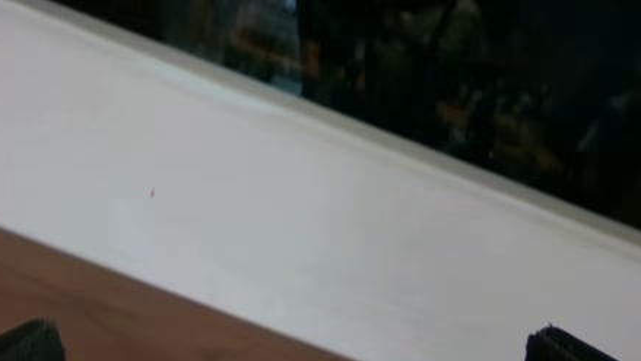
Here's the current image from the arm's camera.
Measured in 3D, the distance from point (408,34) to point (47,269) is 65.5 cm.
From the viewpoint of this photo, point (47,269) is 71.3 cm away.
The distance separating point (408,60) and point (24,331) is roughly 68.9 cm.
